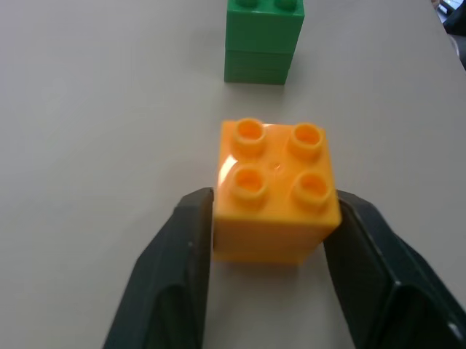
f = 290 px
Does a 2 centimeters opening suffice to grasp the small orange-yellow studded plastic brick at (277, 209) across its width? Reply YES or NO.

NO

